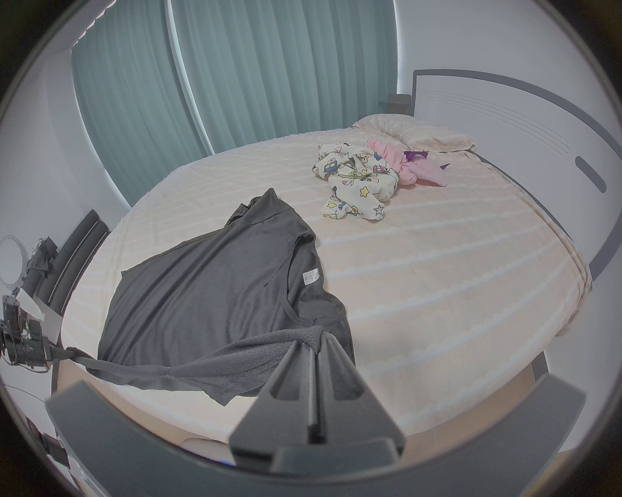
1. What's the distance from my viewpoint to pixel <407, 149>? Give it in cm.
59.8 centimetres.
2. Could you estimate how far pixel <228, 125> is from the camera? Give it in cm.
120.1 centimetres.
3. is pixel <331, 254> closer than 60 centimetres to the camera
Yes.
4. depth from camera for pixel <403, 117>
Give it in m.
0.868 metres.
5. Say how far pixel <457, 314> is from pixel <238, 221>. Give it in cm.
48.7 centimetres.
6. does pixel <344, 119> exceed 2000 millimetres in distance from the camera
No.
